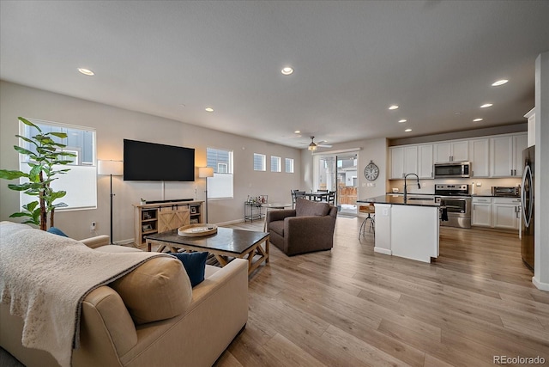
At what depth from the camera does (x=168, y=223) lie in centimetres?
424

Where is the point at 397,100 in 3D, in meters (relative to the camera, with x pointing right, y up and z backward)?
(2.17, 1.46, -3.58)

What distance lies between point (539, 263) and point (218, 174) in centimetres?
596

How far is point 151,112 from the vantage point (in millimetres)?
4266

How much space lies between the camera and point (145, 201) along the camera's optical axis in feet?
13.8

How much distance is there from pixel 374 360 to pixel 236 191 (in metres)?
5.27

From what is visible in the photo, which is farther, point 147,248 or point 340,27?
point 147,248

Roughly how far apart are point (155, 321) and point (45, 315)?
16.4 inches

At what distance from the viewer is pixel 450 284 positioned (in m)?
2.38

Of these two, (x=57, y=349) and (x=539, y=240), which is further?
(x=539, y=240)

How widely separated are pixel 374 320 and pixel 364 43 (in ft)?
8.83

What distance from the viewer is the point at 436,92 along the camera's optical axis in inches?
129

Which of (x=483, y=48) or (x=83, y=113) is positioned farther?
(x=83, y=113)

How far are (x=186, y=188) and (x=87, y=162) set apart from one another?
191 centimetres

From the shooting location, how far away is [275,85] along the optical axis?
303cm

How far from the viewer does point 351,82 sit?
2953mm

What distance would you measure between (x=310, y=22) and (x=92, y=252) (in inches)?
92.2

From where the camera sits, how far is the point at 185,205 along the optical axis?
15.1ft

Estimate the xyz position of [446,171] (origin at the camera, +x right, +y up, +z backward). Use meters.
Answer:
(4.80, 0.34, -5.68)

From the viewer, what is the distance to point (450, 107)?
3.94 meters

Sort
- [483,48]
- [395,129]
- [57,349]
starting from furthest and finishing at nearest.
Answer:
1. [395,129]
2. [483,48]
3. [57,349]

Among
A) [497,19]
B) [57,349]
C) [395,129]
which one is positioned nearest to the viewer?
[57,349]

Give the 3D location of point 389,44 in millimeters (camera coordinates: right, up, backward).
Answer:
(1206, 1463, -2143)
